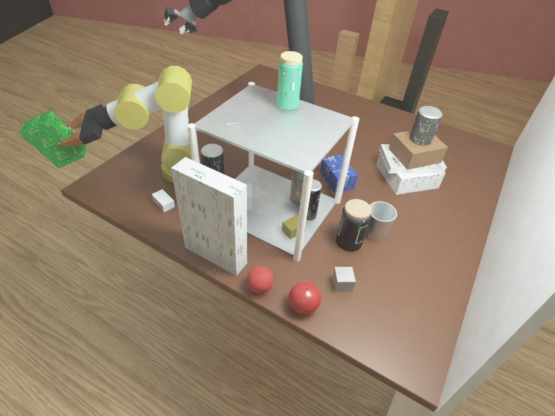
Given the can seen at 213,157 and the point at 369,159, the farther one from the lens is the point at 369,159.
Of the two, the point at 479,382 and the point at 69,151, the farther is the point at 69,151.
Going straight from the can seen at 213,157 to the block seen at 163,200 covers 0.21 m.
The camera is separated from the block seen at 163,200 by 1.23 m.
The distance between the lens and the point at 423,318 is 1.02 m.
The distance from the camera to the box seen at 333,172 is 1.32 m.
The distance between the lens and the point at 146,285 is 2.06 m.
